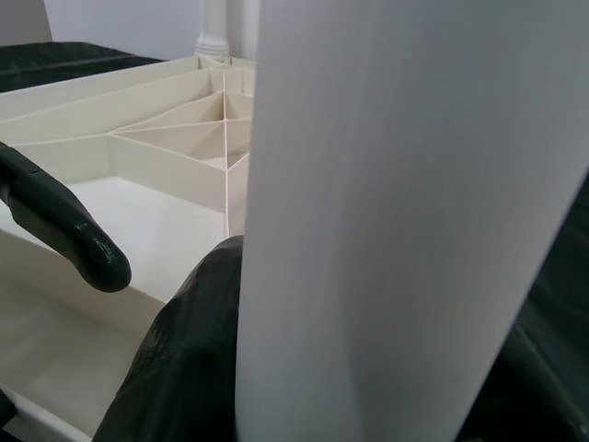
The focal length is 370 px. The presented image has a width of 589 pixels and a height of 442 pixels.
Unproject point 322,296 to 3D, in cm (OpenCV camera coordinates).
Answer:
(0.5, 1.3, 6.2)

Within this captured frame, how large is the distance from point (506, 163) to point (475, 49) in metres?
0.02

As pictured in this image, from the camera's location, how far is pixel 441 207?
0.06m

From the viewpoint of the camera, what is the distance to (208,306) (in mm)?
62

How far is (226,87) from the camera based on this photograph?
0.48 metres

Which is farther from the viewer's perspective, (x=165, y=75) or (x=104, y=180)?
(x=165, y=75)

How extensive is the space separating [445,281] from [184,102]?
0.43 m

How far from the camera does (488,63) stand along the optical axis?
0.05 metres

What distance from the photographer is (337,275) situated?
0.199ft

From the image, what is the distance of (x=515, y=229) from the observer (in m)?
0.05

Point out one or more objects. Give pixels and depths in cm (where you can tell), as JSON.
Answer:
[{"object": "upturned tabletop", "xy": [157, 147]}, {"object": "fitted leg", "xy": [213, 28], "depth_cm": 50.2}, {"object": "white leg", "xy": [413, 212], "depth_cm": 5.5}]

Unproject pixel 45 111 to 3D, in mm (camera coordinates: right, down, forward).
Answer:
(-202, -85, 304)

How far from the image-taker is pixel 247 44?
0.53 metres

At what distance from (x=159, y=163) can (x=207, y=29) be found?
0.31 metres

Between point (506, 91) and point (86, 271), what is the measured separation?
0.423 feet

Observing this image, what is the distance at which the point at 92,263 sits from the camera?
0.12m

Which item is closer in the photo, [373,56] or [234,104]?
[373,56]

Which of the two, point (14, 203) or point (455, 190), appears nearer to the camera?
point (455, 190)
